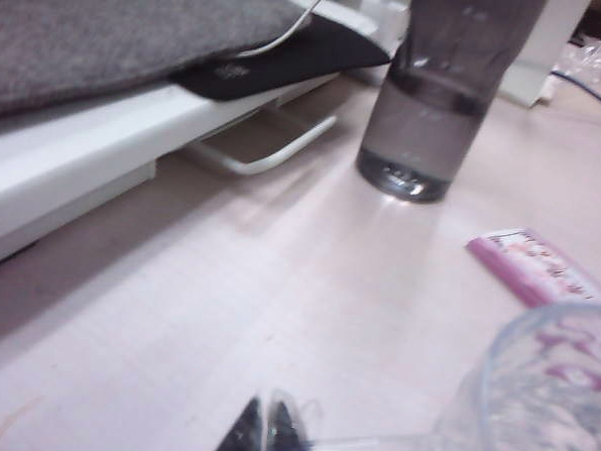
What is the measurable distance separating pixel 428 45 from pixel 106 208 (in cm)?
19.7

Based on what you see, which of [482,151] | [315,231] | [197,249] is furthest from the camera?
[482,151]

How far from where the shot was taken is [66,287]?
0.192 meters

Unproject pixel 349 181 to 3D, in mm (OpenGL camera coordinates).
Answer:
(34, 31, -315)

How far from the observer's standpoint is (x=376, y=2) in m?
0.452

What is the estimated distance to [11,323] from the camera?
17.4 cm

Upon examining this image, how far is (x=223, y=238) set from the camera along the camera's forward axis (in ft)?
0.782

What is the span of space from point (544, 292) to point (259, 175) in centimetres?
18.0

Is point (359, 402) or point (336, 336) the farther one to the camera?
point (336, 336)

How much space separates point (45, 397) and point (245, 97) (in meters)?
0.160

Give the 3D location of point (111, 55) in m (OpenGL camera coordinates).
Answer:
(-0.085, 0.076, -0.209)

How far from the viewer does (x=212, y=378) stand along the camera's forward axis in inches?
6.88

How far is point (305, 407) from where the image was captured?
17.4 cm

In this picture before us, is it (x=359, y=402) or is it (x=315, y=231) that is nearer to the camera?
(x=359, y=402)

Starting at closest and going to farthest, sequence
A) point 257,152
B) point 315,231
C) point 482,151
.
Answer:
point 315,231
point 257,152
point 482,151

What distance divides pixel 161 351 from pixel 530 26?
252 millimetres

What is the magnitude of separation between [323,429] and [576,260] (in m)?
0.227

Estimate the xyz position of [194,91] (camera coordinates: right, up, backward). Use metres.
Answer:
(-0.052, 0.066, -0.227)

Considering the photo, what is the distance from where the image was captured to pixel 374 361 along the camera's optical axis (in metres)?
0.199

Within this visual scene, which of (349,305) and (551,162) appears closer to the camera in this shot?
(349,305)

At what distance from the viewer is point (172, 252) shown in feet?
0.729

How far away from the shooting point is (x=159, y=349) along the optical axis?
17.9 centimetres

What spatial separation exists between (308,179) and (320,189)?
0.041ft
